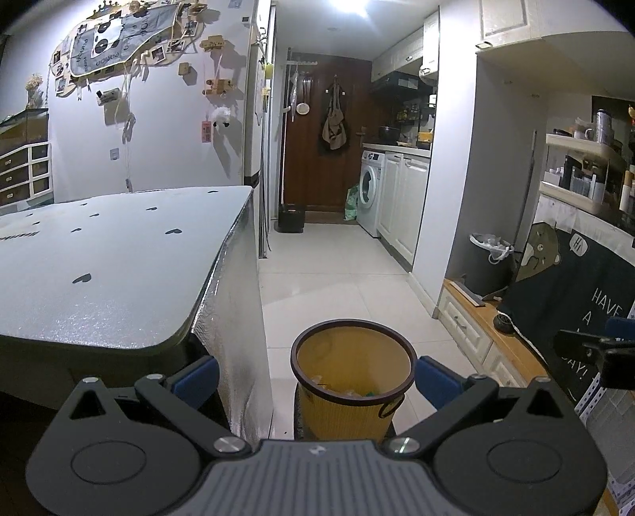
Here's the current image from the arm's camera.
Prompt: Say which is more distant from the camera: the surface at 424,248 or the surface at 303,58.
Response: surface at 303,58

Prompt: Now find how far the surface at 530,380 is from the surface at 87,230. Use centimeters. Number only.
Response: 138.7

Prompt: Which of the surface at 530,380 or the surface at 87,230 is the shorter distance from the camera?
Response: surface at 87,230

